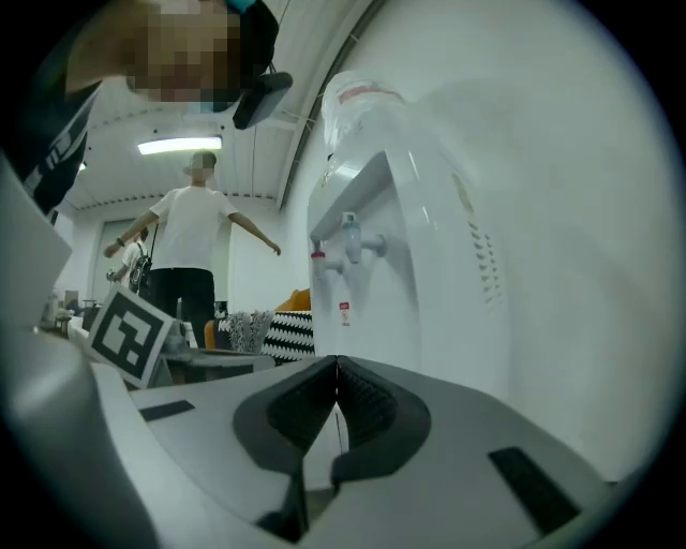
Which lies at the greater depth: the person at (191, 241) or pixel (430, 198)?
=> The person at (191, 241).
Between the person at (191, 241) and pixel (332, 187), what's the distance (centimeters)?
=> Around 103.6cm.
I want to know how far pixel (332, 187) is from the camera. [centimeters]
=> Around 25.3cm.
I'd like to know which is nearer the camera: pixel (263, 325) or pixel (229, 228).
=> Pixel (263, 325).
